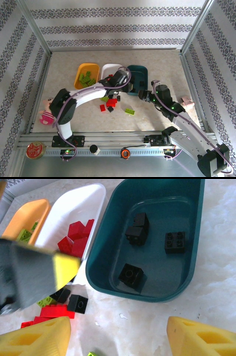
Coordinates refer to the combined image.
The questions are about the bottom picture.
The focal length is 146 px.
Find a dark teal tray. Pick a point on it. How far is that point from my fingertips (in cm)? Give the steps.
Where the fingertips would meet: pixel (119, 323), depth ≈ 9.3 cm
Dark teal tray: pixel (110, 242), depth ≈ 29.3 cm
Ahead = object depth - fingertip depth = 29.3 - 9.3 = 20.0 cm
Right of the fingertips ≈ -1.5 cm
Down from the fingertips ≈ -9.0 cm
Straight-line distance = sqrt(ahead^2 + right^2 + down^2) = sqrt(20.0^2 + (-1.5)^2 + (-9.0)^2) = 22.0 cm
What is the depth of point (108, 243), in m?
0.288
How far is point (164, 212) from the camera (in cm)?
29.7
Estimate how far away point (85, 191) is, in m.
0.357
